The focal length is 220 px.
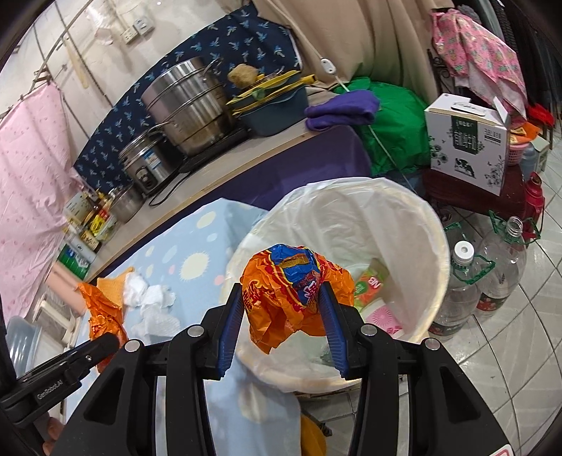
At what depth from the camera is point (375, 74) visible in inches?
30.00

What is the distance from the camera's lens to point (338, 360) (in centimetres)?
7.1

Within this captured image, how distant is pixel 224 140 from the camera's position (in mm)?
663

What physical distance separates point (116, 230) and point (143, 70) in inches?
33.58

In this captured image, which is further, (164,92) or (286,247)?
(164,92)

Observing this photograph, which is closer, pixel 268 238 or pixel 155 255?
pixel 268 238

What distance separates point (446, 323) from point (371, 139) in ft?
2.094

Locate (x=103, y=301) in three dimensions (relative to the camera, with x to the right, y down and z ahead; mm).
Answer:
(-168, 67, 149)

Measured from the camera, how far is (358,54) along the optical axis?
2.110ft

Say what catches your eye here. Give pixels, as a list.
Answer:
- white printed box (468,149)

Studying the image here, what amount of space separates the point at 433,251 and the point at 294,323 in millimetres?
149

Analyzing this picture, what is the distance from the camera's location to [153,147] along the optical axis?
76.3 cm

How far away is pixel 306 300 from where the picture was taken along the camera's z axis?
4.12 inches

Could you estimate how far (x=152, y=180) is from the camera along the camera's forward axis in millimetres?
797

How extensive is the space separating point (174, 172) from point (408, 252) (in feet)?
3.005

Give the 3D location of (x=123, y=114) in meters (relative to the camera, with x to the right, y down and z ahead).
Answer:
(-0.815, -0.598, 0.807)

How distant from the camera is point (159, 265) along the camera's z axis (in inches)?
16.65

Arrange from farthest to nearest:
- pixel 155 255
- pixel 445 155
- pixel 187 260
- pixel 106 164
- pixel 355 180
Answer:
1. pixel 106 164
2. pixel 445 155
3. pixel 155 255
4. pixel 187 260
5. pixel 355 180
